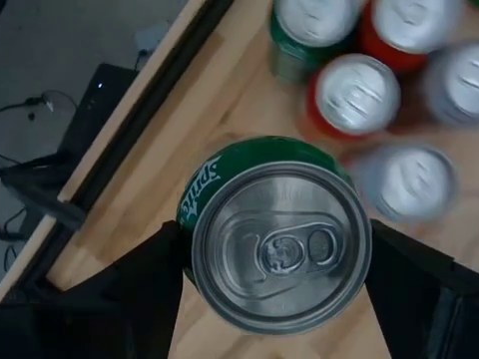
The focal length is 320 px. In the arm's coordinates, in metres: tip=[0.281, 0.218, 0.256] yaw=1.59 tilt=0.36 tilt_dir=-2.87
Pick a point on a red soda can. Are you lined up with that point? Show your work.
Red soda can: pixel (353, 93)
Where the gripper would land: (264, 238)
Offset right in the picture ≈ 0.064 m
Offset up in the picture ≈ 0.083 m
Picture right, in the arm's axes = (cos(yaw), sin(yaw)) = (cos(1.59), sin(1.59)) = (-0.019, 1.000)
Picture up, in the arm's axes = (-sin(yaw), cos(yaw)) = (-1.000, -0.019)
Move = offset right × picture right + offset up × picture up = 0.064 × (-0.019, 1.000) + 0.083 × (-1.000, -0.019) = (-0.084, 0.062) m
Goal = tip + move = (0.281, 0.218) + (-0.084, 0.062) = (0.197, 0.280) m
Length of the move = √((-0.084)² + 0.062²) = 0.104 m
Lined up (within 0.02 m)? 0.104 ≥ 0.02, so no
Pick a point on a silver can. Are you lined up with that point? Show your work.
Silver can: pixel (282, 240)
Where the gripper would land: (264, 238)
Offset right in the picture ≈ 0.006 m
Offset up in the picture ≈ 0.002 m
Picture right, in the arm's axes = (cos(yaw), sin(yaw)) = (cos(1.59), sin(1.59)) = (-0.019, 1.000)
Picture up, in the arm's axes = (-sin(yaw), cos(yaw)) = (-1.000, -0.019)
Move = offset right × picture right + offset up × picture up = 0.006 × (-0.019, 1.000) + 0.002 × (-1.000, -0.019) = (-0.002, 0.006) m
Goal = tip + move = (0.281, 0.218) + (-0.002, 0.006) = (0.279, 0.224) m
Length of the move = √((-0.002)² + 0.006²) = 0.006 m
Lined up (within 0.02 m)? 0.006 < 0.02, so yes
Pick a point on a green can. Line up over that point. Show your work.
Green can: pixel (313, 24)
Where the gripper would land: (264, 238)
Offset right in the picture ≈ 0.036 m
Offset up in the picture ≈ 0.132 m
Picture right, in the arm's axes = (cos(yaw), sin(yaw)) = (cos(1.59), sin(1.59)) = (-0.019, 1.000)
Picture up, in the arm's axes = (-sin(yaw), cos(yaw)) = (-1.000, -0.019)
Move = offset right × picture right + offset up × picture up = 0.036 × (-0.019, 1.000) + 0.132 × (-1.000, -0.019) = (-0.133, 0.033) m
Goal = tip + move = (0.281, 0.218) + (-0.133, 0.033) = (0.148, 0.251) m
Length of the move = √((-0.133)² + 0.033²) = 0.137 m
Lined up before moving (within 0.02 m)? 0.137 ≥ 0.02, so no
